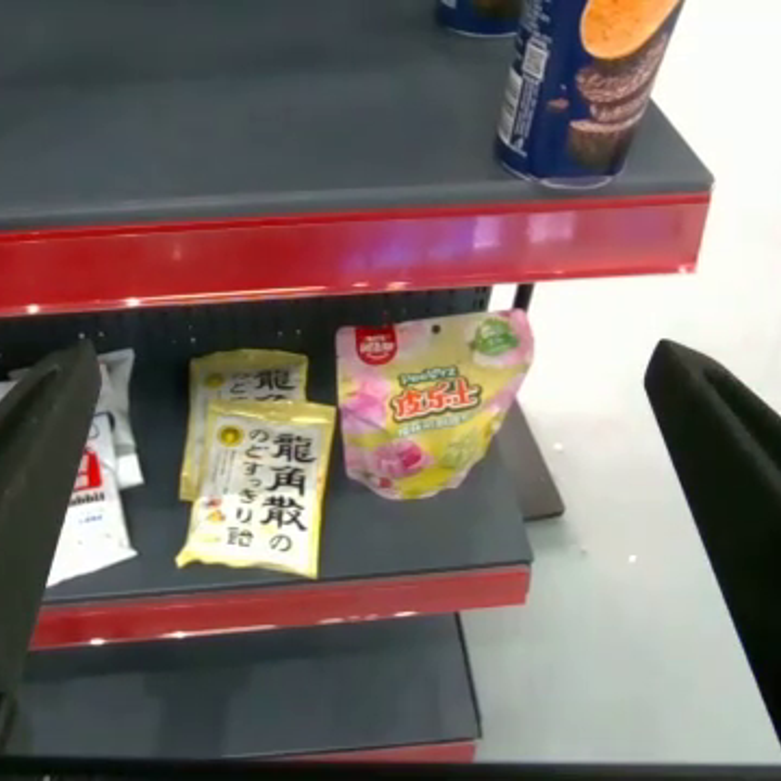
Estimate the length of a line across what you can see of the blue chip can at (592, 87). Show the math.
Physical span ≈ 6.1 cm
Edge pixels: (511, 71), (647, 99)
Span in pixels = √((647 − 511)² + (99 − 71)²) = 139 px
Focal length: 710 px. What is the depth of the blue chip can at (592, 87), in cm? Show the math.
Depth = focal length × physical span ÷ span in pixels = 710 × 6.1 ÷ 139 = 31.2 cm
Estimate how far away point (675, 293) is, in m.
1.70
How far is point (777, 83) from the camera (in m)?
2.18
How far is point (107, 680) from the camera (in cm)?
101.2
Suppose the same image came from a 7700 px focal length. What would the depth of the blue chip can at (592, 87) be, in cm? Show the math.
Depth = focal length × physical span ÷ span in pixels = 7700 × 6.1 ÷ 139 = 337.9 cm
